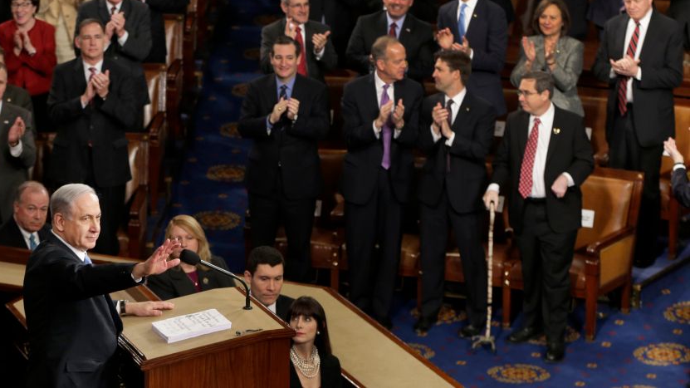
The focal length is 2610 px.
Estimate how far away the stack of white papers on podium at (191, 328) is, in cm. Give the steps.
Endpoints: (157, 333), (226, 317)
Physical span ≈ 18.6 cm
Span in the image = √((226 - 157)² + (333 - 317)²) = 71 px
Distance = focal length × physical span / span in the image = 2610 × 18.6 / 71 = 683.7 cm
